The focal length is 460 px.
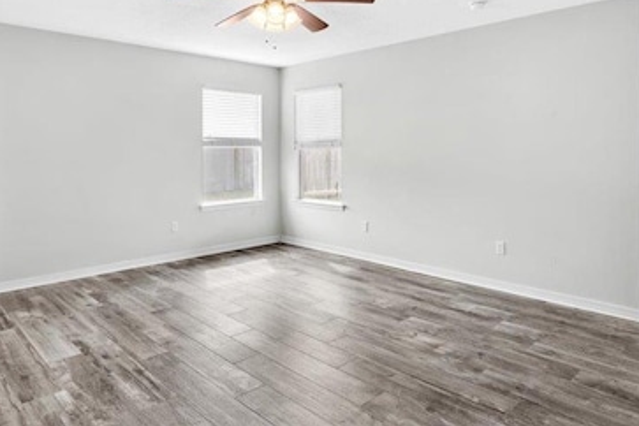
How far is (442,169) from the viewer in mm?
4812

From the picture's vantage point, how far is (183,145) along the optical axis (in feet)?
18.6

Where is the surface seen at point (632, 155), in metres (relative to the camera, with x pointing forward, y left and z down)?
(3.55, -2.50, -0.47)

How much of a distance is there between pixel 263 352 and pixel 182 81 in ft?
12.1

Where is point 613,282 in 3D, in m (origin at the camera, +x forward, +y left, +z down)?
(3.77, -2.41, 0.55)

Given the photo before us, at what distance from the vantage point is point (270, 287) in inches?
183

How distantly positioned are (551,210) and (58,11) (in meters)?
4.69

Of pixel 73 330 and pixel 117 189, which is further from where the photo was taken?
pixel 117 189

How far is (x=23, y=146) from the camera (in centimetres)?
456

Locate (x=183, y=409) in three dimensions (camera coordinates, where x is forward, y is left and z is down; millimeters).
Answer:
(2592, 709, 1012)

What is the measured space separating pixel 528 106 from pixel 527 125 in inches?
7.1

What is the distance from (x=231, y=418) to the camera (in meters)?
2.50

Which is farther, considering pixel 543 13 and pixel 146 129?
pixel 146 129

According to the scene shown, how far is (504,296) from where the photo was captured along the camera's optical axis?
170 inches

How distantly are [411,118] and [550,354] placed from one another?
2.80 metres

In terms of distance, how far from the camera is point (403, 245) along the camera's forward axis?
208 inches

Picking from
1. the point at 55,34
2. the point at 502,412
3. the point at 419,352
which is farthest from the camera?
the point at 55,34

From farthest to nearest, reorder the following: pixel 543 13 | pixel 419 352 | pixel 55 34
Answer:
pixel 55 34, pixel 543 13, pixel 419 352

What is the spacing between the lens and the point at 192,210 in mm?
5873

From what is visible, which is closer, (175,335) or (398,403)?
(398,403)

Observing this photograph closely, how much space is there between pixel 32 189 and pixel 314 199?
3291 millimetres

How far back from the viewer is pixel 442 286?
4.66 m

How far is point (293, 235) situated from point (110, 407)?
4.22 m
